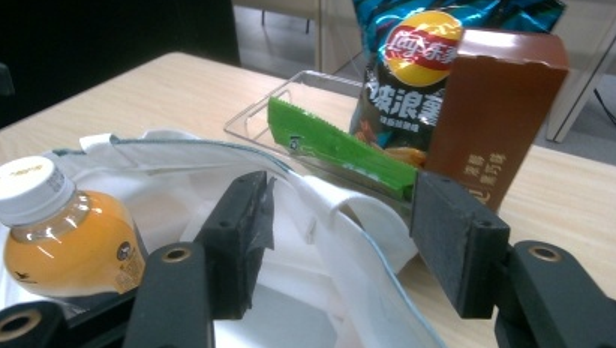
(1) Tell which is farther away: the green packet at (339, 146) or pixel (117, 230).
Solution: green packet at (339, 146)
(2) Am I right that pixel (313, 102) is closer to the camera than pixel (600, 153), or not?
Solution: yep
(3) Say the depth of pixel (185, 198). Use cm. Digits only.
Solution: 31.5
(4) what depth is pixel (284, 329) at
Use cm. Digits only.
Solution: 25.3
